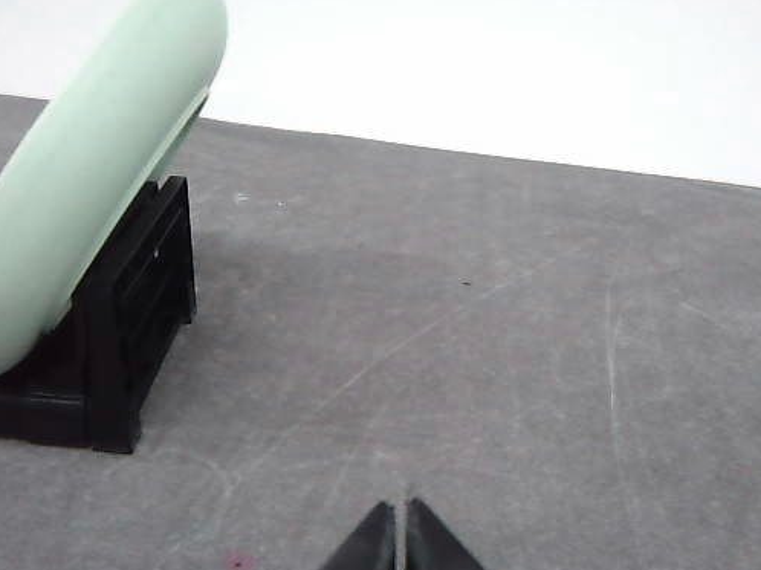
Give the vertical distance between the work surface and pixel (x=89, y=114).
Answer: 14.2cm.
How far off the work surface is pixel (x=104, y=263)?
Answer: 7.9cm.
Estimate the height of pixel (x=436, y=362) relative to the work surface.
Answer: 0.0cm.
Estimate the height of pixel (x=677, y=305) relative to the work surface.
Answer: 0.0cm.
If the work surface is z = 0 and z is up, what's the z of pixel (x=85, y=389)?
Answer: 2.9cm.
